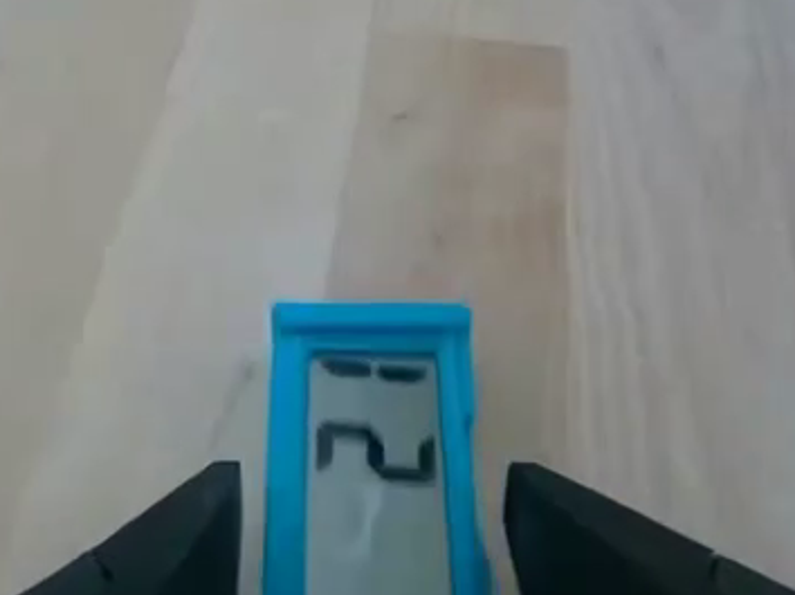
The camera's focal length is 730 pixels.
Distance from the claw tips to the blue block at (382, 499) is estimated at 0.1 inches.
